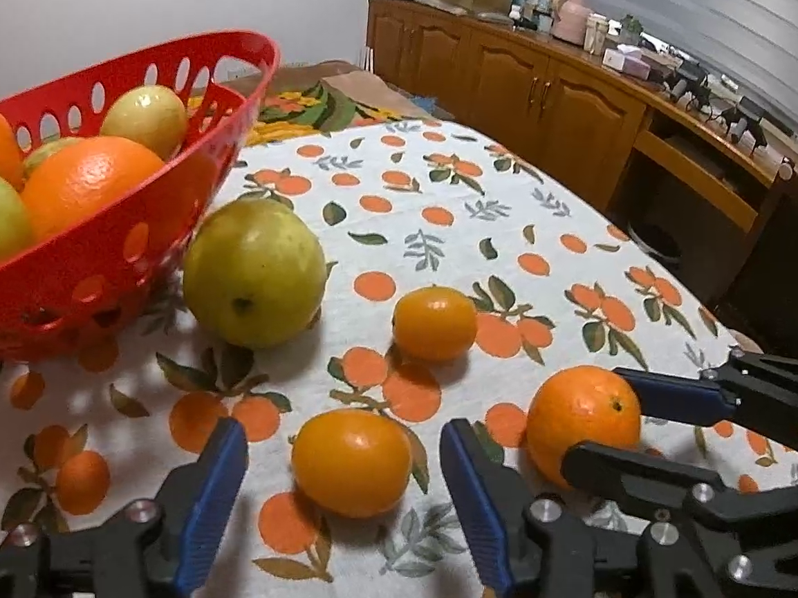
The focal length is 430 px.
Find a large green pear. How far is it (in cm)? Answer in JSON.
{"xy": [254, 272], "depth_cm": 14.5}
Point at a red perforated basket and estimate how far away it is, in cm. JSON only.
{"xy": [88, 288], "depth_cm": 11.7}
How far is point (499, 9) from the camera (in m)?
1.33
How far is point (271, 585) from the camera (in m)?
0.12
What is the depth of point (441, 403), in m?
0.17
